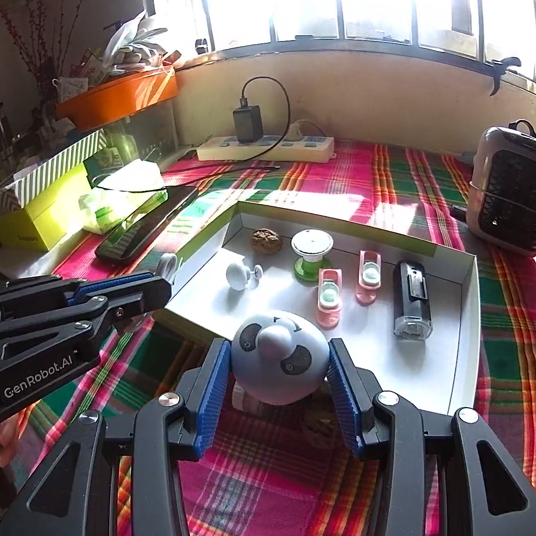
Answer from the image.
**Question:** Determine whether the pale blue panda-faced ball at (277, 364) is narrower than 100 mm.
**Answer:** yes

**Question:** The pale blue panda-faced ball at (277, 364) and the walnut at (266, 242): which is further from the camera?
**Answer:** I'd go with the walnut.

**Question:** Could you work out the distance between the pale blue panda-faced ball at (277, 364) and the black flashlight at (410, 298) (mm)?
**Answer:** Approximately 127 mm.

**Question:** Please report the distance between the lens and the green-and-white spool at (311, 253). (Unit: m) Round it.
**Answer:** I'd estimate 0.22 m.

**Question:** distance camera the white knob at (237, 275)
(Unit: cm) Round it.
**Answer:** About 23 cm from the camera.

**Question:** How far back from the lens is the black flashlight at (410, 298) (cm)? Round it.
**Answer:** Its depth is about 18 cm.

